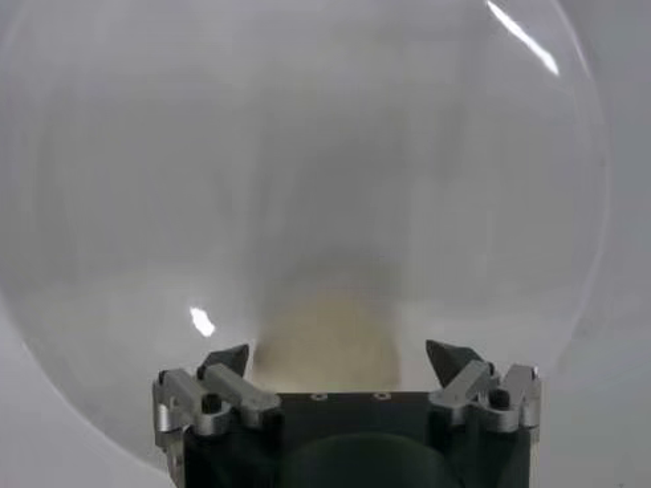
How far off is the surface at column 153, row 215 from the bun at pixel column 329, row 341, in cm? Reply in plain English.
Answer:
From the bun at pixel column 329, row 341 to the surface at column 153, row 215 it is 11.6 centimetres.
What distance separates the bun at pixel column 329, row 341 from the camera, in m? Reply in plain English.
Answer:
From where the picture was taken, the bun at pixel column 329, row 341 is about 0.245 metres away.
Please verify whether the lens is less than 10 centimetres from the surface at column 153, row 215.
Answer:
no
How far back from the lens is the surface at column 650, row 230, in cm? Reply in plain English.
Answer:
Looking through the camera, the surface at column 650, row 230 is about 27.3 centimetres away.
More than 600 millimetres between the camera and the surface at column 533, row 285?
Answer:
no
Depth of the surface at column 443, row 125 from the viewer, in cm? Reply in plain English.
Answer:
The distance from the camera to the surface at column 443, row 125 is 24.0 centimetres.
